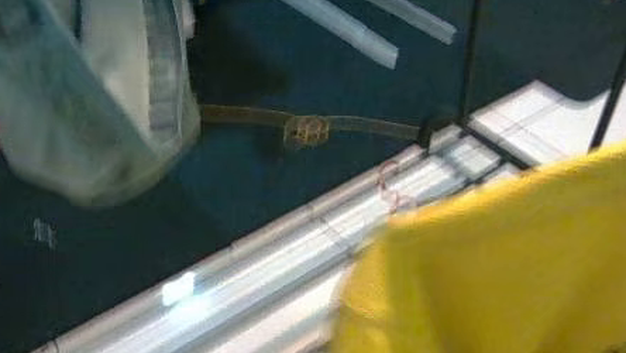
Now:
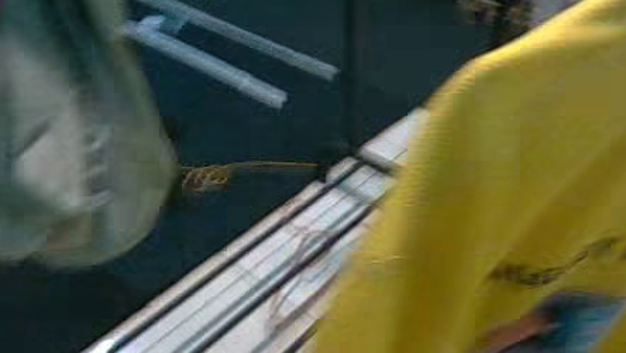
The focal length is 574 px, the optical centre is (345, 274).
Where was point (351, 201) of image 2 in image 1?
[449, 171]
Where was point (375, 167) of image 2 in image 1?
[480, 138]
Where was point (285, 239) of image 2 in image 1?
[374, 200]
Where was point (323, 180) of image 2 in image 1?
[425, 145]
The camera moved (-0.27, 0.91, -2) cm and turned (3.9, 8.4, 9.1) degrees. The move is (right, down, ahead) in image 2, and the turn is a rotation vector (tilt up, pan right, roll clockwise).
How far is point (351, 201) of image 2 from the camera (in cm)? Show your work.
In image 1: (449, 171)
Lens distortion: small
With the camera's turn undone = (449, 171) rotated by (-3.9, -8.4, -9.1) degrees = (349, 204)
Parallax in y = 204 - 201 = 3 px, too small to triangulate
Estimated depth ≈ 129.4 cm
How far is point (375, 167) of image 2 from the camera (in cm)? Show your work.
In image 1: (480, 138)
Lens distortion: small
With the camera's turn undone = (480, 138) rotated by (-3.9, -8.4, -9.1) degrees = (373, 169)
Parallax in x = 373 - 375 = -2 px, too small to triangulate
Estimated depth ≈ 119.6 cm
